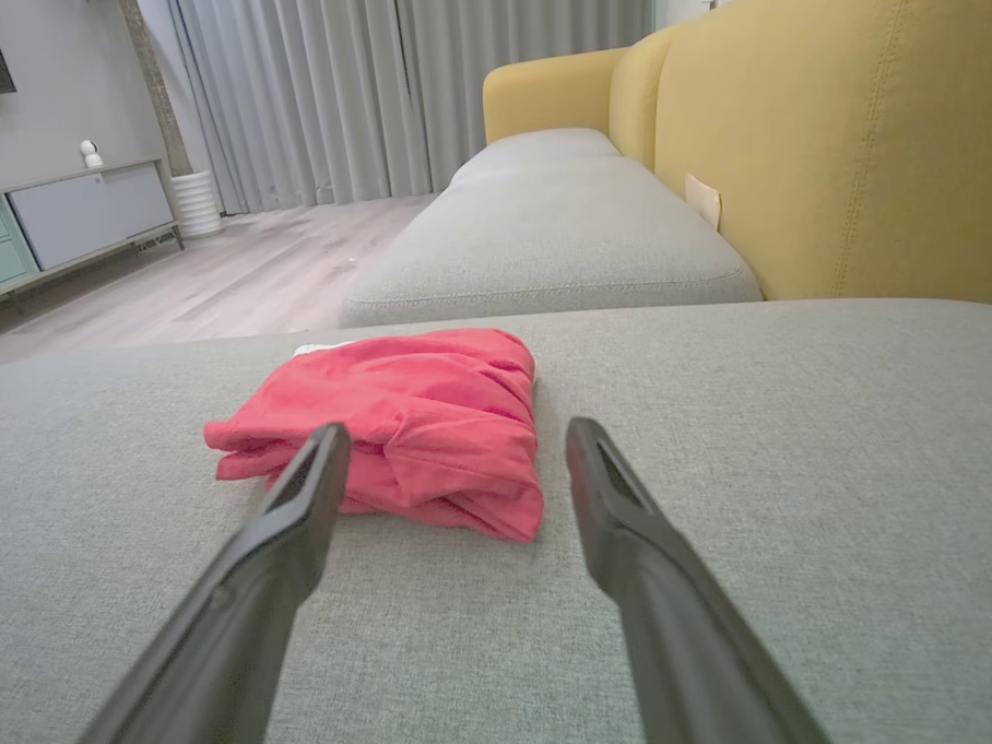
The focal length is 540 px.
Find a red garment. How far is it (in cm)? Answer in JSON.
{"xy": [446, 379], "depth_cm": 26.5}
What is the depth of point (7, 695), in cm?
21.1
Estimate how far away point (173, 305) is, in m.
2.092
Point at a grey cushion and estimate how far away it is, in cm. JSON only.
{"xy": [888, 447], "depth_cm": 25.8}
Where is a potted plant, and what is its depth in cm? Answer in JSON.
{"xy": [199, 221], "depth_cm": 334.4}
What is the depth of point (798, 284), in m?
0.608
